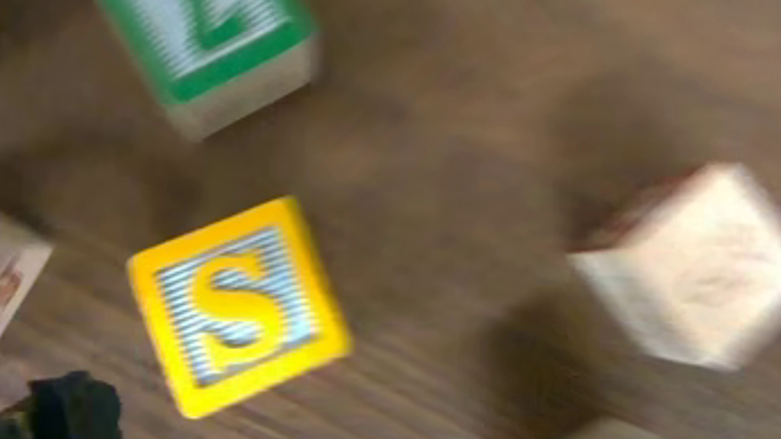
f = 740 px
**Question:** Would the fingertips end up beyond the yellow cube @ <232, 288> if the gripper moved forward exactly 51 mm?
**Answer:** Yes

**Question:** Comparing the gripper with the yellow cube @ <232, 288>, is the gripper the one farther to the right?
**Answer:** Yes

